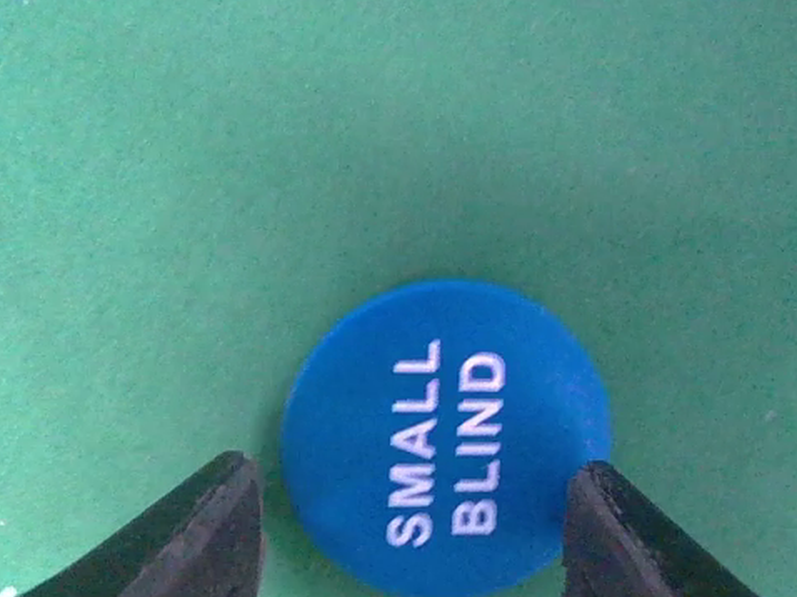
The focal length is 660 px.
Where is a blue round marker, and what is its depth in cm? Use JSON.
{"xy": [446, 414], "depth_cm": 9.7}
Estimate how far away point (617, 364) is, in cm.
9.9
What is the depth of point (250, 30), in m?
0.096
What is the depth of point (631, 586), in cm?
6.7
